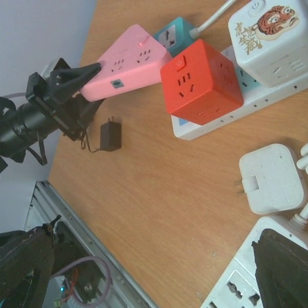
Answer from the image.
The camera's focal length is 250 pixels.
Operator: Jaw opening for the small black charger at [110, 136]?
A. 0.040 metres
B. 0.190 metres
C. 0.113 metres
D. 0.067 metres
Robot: A
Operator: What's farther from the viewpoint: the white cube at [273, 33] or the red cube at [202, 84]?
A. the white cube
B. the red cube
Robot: B
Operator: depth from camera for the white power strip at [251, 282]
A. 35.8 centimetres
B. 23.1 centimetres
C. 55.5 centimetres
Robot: B
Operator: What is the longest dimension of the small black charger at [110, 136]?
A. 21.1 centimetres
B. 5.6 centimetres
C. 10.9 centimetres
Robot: B
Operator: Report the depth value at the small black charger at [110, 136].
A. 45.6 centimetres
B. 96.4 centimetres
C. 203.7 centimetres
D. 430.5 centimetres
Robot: A
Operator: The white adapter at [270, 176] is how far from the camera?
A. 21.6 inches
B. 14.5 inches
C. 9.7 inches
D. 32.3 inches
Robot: C
